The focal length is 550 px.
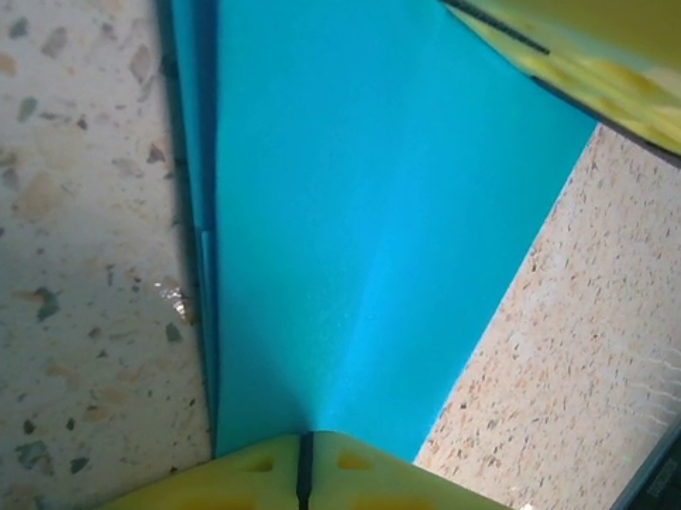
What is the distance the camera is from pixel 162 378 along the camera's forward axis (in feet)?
0.229

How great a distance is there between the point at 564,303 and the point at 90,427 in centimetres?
14.6

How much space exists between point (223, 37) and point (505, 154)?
0.239 feet

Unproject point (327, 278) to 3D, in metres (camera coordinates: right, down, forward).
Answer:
(-0.002, 0.004, 0.088)

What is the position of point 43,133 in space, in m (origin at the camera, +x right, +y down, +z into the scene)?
(-0.030, -0.012, 0.052)

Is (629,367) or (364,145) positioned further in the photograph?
(629,367)

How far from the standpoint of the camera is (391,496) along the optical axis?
0.069 meters

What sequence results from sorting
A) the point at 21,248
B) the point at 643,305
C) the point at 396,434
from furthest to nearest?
the point at 643,305, the point at 396,434, the point at 21,248

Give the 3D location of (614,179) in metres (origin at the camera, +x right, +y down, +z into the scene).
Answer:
(0.084, -0.023, 0.176)

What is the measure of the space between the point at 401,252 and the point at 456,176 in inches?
0.77

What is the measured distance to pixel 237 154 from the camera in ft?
0.230

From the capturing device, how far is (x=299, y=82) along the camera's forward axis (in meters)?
0.075

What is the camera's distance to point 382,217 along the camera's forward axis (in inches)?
3.76

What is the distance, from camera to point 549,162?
134mm

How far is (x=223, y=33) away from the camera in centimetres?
6.4

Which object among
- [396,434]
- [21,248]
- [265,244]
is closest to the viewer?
[21,248]

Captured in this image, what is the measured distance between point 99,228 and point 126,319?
0.012m

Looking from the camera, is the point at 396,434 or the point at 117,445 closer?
the point at 117,445

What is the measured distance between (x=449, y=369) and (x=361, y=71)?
0.073m

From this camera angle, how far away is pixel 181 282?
0.068 metres

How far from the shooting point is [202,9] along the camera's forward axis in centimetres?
6.1

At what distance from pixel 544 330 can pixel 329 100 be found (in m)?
0.114

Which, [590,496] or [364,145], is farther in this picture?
[590,496]
